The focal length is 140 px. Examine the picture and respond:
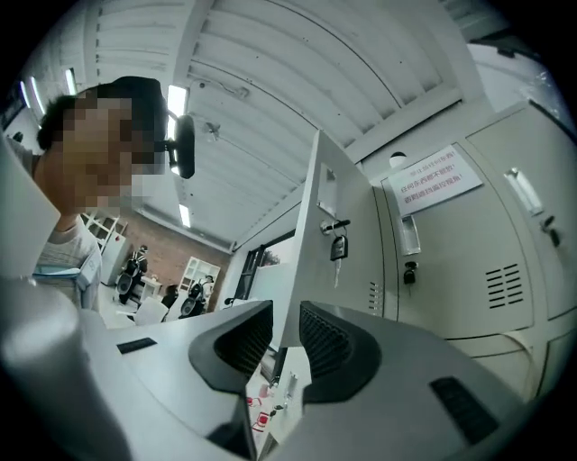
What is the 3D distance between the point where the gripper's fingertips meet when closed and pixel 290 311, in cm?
2.3

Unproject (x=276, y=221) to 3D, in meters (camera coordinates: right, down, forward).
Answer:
(-0.163, -0.243, 2.363)

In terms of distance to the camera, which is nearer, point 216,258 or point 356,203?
point 356,203

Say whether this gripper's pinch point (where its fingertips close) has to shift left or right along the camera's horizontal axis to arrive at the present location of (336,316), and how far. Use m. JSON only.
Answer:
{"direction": "right", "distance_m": 0.039}

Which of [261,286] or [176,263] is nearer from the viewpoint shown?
[261,286]

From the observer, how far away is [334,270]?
0.556 feet

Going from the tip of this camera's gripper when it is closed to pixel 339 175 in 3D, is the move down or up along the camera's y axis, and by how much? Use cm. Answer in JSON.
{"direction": "up", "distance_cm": 17.7}

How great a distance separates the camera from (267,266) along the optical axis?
2790 mm

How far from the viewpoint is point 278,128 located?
47.07 inches

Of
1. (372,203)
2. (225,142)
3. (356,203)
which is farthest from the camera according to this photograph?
(225,142)

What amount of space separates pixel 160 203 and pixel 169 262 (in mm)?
1859

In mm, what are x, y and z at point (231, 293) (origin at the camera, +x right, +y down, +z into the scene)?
(-1520, 1627, 3512)

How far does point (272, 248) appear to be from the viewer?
3010mm

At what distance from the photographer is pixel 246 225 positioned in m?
3.347

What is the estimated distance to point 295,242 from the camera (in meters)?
0.155

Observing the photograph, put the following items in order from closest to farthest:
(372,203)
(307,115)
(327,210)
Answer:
(327,210) < (372,203) < (307,115)

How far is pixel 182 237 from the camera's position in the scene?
4024 millimetres

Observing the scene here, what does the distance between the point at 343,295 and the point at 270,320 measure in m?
0.118

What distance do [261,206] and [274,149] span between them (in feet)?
4.000

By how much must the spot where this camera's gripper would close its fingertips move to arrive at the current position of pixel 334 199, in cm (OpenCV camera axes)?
(8.6, -11.3, 10.5)

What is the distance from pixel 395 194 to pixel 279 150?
1.476 m

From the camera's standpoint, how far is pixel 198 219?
11.768ft

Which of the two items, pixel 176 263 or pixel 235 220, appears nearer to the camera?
pixel 235 220

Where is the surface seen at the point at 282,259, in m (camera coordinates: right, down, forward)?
(-0.053, 0.426, 2.400)

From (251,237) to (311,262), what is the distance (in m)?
3.299

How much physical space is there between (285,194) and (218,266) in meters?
3.589

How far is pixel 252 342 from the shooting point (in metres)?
0.075
